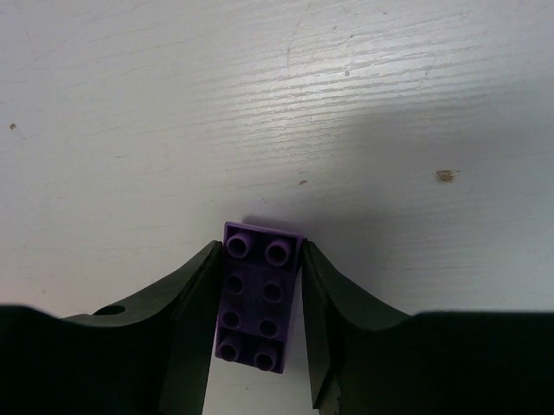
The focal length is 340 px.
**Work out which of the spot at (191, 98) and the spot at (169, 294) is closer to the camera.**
the spot at (169, 294)

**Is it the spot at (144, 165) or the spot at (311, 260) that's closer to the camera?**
the spot at (311, 260)

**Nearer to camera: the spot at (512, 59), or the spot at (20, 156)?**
the spot at (512, 59)

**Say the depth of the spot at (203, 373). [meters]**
0.107 m

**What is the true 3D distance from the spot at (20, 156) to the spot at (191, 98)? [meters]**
0.103 m

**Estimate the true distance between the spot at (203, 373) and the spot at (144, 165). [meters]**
0.098 m

